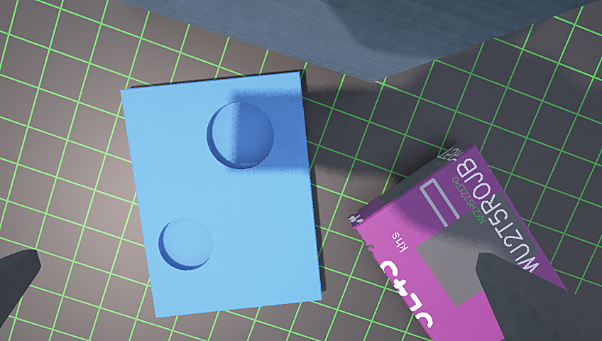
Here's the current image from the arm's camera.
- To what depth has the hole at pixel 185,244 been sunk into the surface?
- roughly 0.004 meters
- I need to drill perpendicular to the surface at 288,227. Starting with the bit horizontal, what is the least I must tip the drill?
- roughly 90 degrees
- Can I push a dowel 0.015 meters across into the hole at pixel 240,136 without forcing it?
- yes
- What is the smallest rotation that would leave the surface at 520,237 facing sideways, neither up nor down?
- roughly 90 degrees
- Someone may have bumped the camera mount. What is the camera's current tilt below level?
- roughly 82 degrees
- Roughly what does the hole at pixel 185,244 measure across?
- roughly 0.025 meters
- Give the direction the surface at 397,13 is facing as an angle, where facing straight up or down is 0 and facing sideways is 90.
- roughly 90 degrees
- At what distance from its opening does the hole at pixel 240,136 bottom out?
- roughly 0.005 meters
